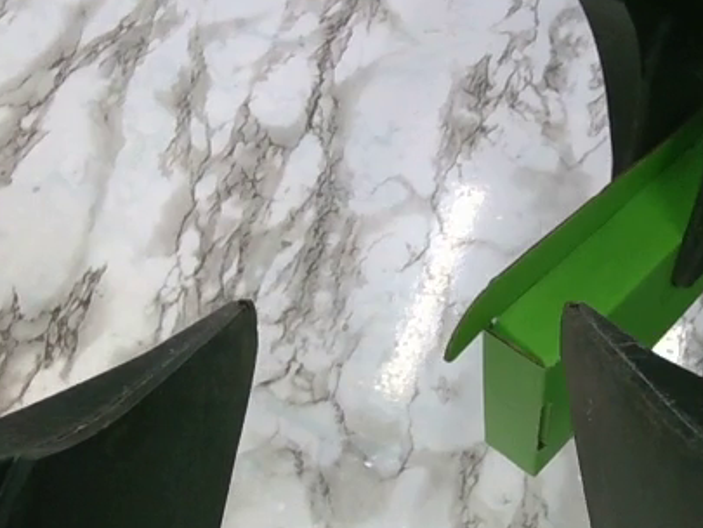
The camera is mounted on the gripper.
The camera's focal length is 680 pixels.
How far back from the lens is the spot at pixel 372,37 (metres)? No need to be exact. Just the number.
0.51

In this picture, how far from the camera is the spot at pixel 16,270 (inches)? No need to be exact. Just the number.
18

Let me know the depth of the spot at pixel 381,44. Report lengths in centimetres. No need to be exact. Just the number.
51

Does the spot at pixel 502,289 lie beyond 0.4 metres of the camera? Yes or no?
No

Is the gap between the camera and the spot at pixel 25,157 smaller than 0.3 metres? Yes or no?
No

